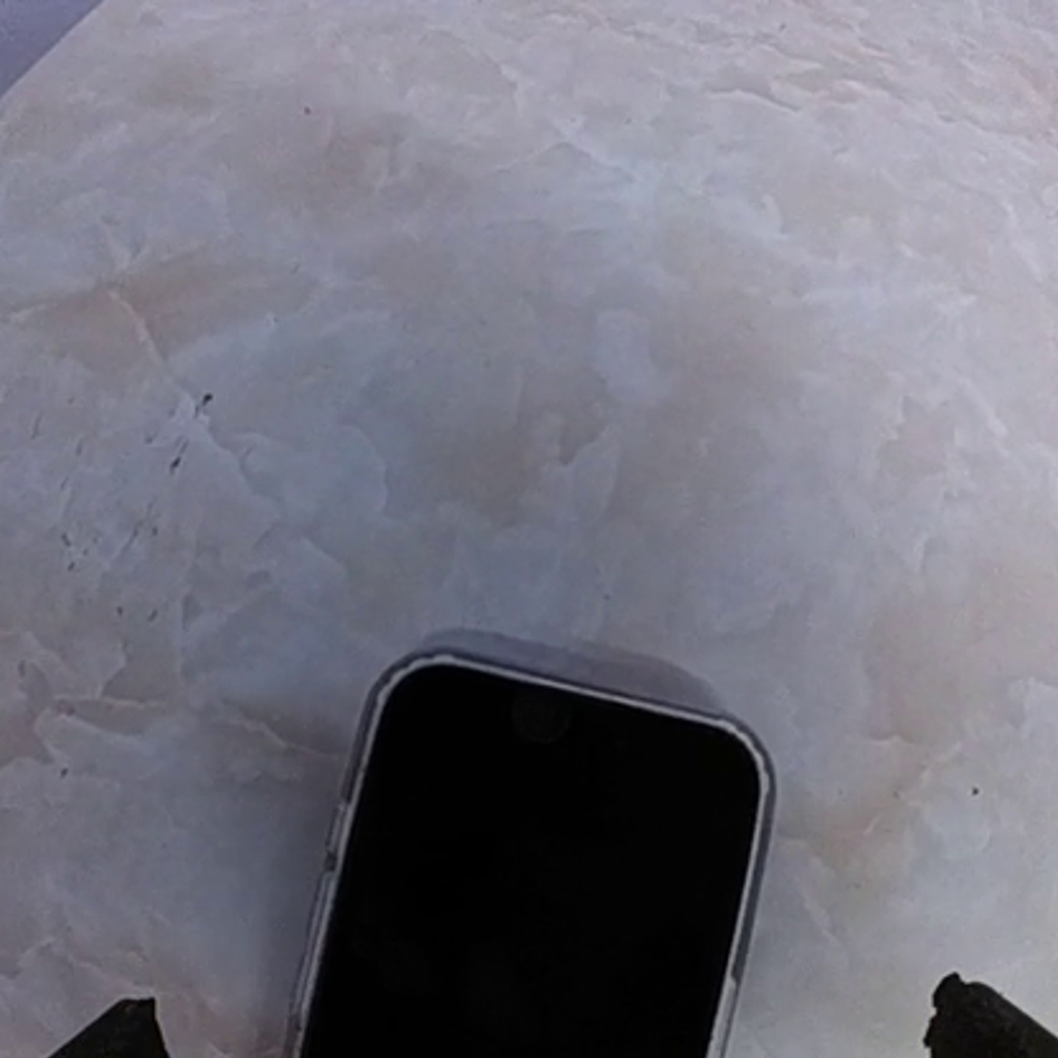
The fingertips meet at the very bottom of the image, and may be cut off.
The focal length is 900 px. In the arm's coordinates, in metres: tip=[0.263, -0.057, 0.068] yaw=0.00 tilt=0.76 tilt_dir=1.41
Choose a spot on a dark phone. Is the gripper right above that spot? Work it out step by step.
Dark phone: pixel (523, 975)
Spot straight below the gripper: (505, 995)
Offset right in the image ≈ 0.003 m
Offset up in the image ≈ 0.003 m
Image right, in the arm's axes = (cos(yaw), sin(yaw)) = (cos(0.00), sin(0.00)) = (1.000, 0.000)
Image up, in the arm's axes = (-sin(yaw), cos(yaw)) = (0.000, 1.000)
Move = offset right × image right + offset up × image up = 0.003 × (1.000, 0.000) + 0.003 × (0.000, 1.000) = (0.003, 0.003) m
New position = tip + move = (0.263, -0.057) + (0.003, 0.003) = (0.266, -0.054) m
Distance to move = √(0.003² + 0.003²) = 0.004 m
Lined up (within 0.02 m)? 0.004 < 0.02, so yes
